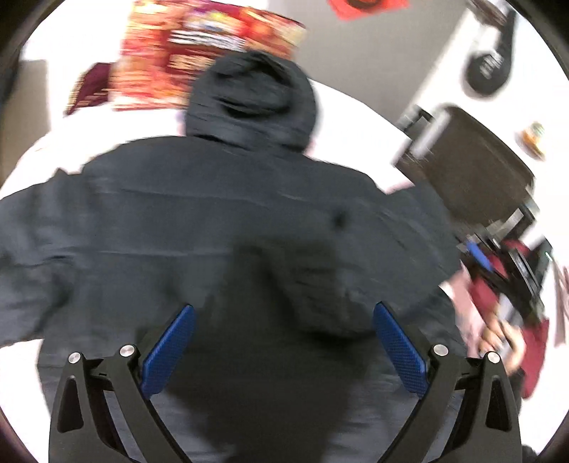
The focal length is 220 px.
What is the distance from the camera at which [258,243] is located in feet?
0.650

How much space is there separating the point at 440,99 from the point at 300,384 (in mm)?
1026

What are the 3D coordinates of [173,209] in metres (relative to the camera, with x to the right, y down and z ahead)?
(-0.103, -0.030, 0.182)

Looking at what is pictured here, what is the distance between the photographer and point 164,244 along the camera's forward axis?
0.509 feet

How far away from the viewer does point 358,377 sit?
0.446 ft

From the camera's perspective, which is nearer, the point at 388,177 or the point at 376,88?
the point at 388,177

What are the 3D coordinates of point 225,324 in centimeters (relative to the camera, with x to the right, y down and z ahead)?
(-4.0, 5.6, 13.8)

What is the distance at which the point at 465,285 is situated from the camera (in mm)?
370

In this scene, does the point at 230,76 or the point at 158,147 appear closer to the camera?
the point at 158,147

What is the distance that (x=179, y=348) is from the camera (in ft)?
0.273

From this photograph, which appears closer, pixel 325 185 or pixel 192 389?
pixel 192 389

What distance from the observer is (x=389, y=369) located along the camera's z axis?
141mm

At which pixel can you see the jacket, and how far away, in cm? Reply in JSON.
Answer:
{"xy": [213, 221], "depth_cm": 19.4}

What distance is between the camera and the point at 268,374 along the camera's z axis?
0.123 metres

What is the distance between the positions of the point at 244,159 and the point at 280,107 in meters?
0.153

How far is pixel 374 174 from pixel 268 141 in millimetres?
335

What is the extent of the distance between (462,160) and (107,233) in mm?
928

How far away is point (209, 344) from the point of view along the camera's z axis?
124 millimetres
